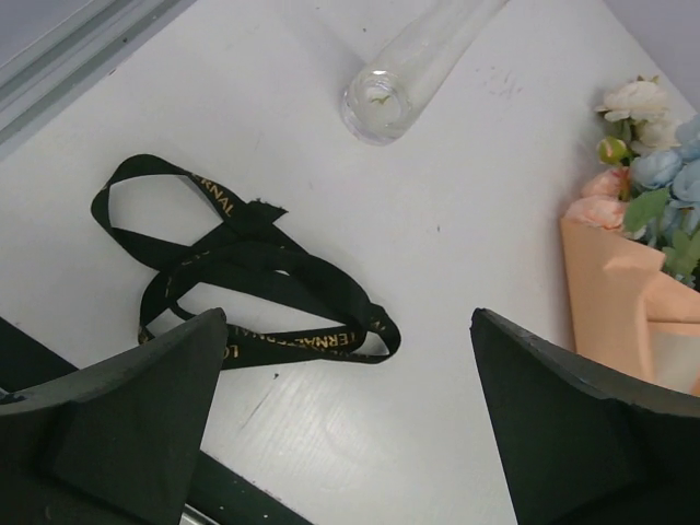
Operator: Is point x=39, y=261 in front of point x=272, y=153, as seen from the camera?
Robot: Yep.
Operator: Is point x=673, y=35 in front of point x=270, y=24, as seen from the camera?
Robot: Nope.
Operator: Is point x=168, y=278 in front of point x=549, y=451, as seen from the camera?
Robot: Nope.
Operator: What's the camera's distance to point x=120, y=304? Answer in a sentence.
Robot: From the look of it, point x=120, y=304 is 30.8 centimetres from the camera.
